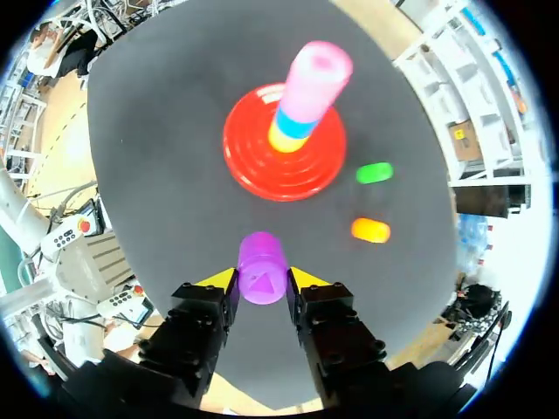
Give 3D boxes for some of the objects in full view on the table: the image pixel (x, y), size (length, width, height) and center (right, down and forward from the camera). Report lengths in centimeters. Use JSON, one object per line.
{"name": "green cylinder", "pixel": [371, 173], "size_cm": [3.1, 2.6, 5.3], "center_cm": [13.9, -5.2, 24.4]}

